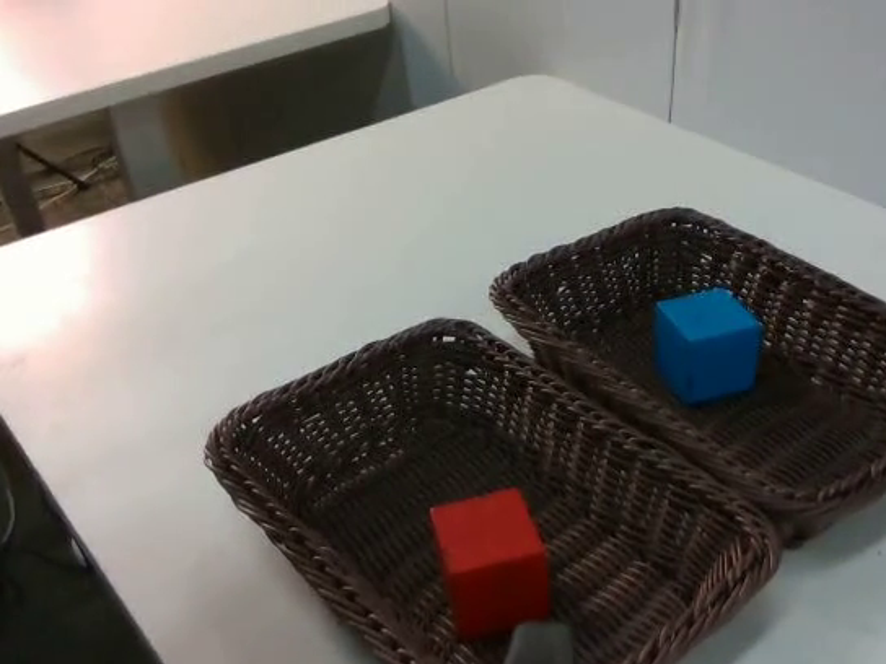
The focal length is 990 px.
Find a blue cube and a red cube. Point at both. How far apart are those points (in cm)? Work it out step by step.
Blue cube: pixel (709, 344), depth ≈ 61.3 cm
Red cube: pixel (489, 559), depth ≈ 48.1 cm
Offset across the image ≈ 17.5 cm
Depth offset = 61.3 - 48.1 = 13.2 cm
Straight-line distance = √(offset across the image² + depth offset²) = √(17.5² + 13.2²) = 21.9 cm
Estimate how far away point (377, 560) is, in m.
0.555
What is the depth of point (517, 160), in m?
0.978
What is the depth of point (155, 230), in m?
0.886
